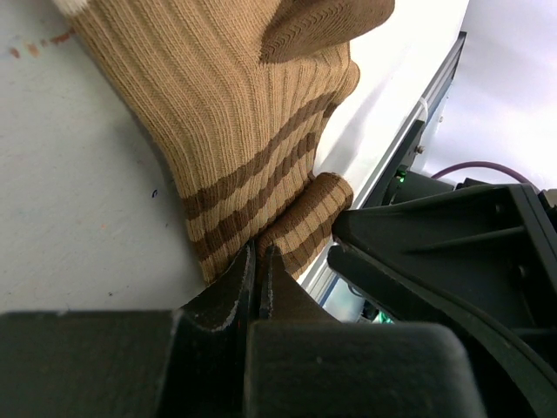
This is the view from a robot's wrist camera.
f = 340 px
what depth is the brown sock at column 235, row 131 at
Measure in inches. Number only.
3.8
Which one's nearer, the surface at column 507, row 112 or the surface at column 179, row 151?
surface at column 179, row 151
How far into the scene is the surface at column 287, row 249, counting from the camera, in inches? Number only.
6.0
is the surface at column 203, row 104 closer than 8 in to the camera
Yes.
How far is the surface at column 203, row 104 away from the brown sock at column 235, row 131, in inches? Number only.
0.6
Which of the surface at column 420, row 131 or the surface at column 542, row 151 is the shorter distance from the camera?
surface at column 420, row 131
